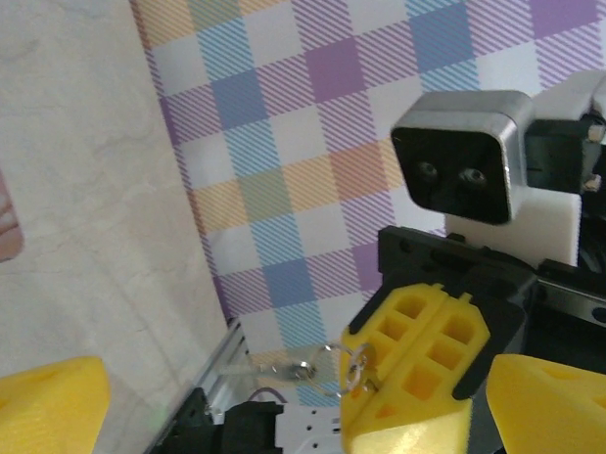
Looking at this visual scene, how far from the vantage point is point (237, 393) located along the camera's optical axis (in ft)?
2.215

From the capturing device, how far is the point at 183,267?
59.7 cm

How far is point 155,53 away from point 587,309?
74.9 cm

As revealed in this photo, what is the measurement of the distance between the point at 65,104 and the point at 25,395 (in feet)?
1.468

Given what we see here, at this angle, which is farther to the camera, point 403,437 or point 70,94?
point 70,94

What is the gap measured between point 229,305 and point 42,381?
0.710m

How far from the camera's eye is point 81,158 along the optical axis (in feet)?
1.408

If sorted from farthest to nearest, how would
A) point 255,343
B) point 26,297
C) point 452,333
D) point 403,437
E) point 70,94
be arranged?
point 255,343 > point 70,94 > point 26,297 > point 452,333 > point 403,437

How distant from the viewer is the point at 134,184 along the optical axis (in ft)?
1.700

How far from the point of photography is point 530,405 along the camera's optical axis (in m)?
0.079

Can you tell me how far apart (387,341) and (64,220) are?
0.372 m

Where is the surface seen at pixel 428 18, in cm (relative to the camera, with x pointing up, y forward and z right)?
(33.6, 61.9, 20.1)

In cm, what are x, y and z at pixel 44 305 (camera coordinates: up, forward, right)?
(-7.1, 33.9, -23.4)

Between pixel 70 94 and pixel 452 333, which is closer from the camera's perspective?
pixel 452 333

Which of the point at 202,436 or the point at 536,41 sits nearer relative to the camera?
the point at 202,436

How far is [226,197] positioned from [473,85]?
466mm

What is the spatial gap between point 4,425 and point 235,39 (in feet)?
2.325

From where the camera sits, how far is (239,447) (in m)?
0.408

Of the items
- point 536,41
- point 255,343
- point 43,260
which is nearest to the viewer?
point 43,260

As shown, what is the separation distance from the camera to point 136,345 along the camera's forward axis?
0.449 m

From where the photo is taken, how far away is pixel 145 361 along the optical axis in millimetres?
459

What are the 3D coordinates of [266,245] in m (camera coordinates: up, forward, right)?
(-0.035, 0.732, -0.069)

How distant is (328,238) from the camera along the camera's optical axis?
713 millimetres
